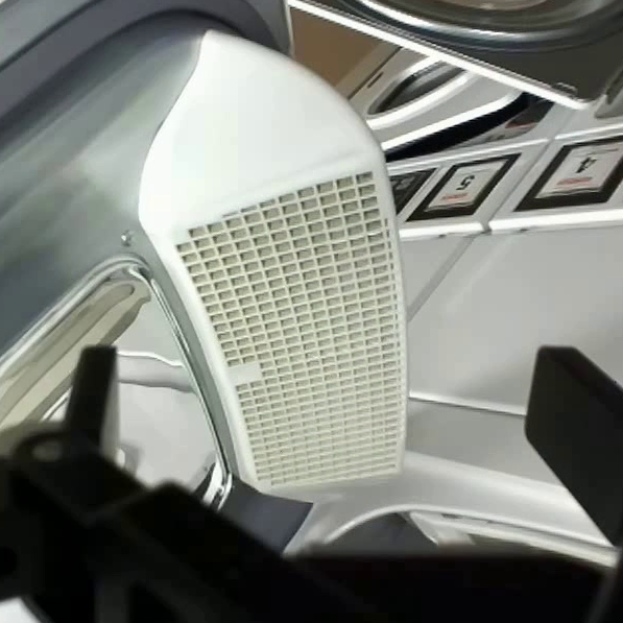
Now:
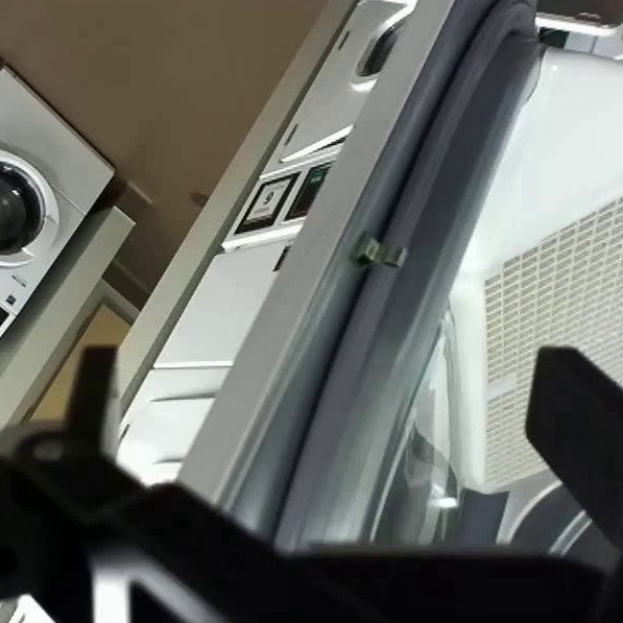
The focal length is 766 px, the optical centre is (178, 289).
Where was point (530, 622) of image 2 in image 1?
on the gripper
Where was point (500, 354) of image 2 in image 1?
[231, 337]
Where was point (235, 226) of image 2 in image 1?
hidden
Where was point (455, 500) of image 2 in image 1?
[230, 492]
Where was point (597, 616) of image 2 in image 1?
on the gripper
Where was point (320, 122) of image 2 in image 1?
hidden
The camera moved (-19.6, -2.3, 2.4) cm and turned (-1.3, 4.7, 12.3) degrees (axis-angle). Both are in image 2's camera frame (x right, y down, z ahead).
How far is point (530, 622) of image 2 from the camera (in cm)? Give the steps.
Same point in image 1: it moves with the camera, so can't triangulate
Estimated depth ≈ 8.5 cm
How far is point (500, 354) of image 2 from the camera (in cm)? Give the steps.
Same point in image 1: (231, 337)
Lens distortion: small
Without the rotation = (231, 337) rotated by (1.3, -4.7, -12.3) degrees = (176, 314)
Disparity in x = 176 − 500 = -324 px
Pixels from centre = 176 − 178 = -2 px
Depth = (focal length × move right − pixels from centre × move ahead) / disparity = (766 × (-19.6) − (-2) × 2.4) / (-324) = (-15013.6 − (-4.8)) / (-324) = -15008.8 / (-324) = 46.3 cm
